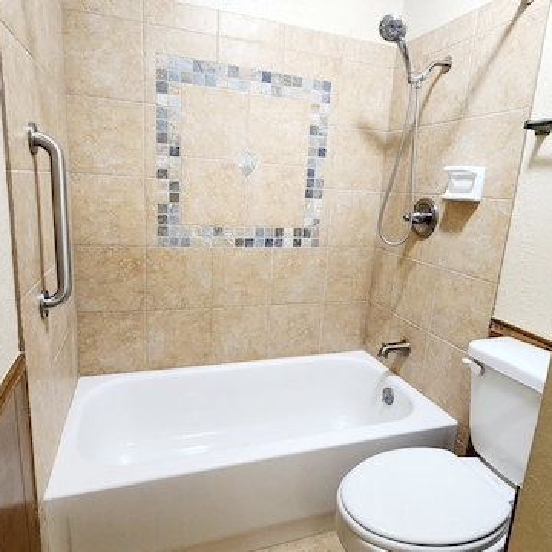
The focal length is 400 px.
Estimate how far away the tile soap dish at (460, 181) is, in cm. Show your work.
Edges: (443, 170), (485, 170)
Actual size ≈ 15.2 cm
Size in pixels = 485 − 443 = 42 px
Distance = focal length × actual size / size in pixels = 400 × 15.2 / 42 = 144.8 cm
